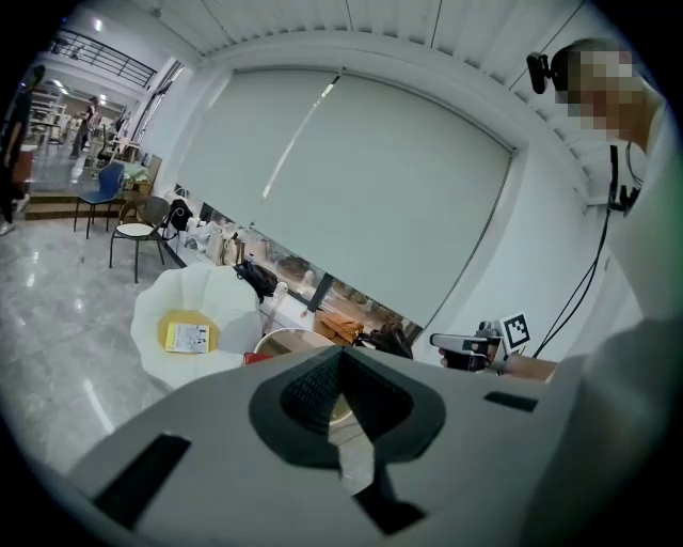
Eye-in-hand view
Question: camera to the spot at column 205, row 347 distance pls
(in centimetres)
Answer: roughly 73.4 centimetres

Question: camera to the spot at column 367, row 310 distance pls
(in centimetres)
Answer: roughly 164.9 centimetres

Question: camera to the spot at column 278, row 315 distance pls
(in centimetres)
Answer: roughly 116.9 centimetres

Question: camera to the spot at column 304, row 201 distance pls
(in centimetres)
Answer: roughly 121.7 centimetres

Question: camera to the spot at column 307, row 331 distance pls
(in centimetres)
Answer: roughly 104.3 centimetres

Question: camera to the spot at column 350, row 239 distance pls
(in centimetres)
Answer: roughly 119.6 centimetres

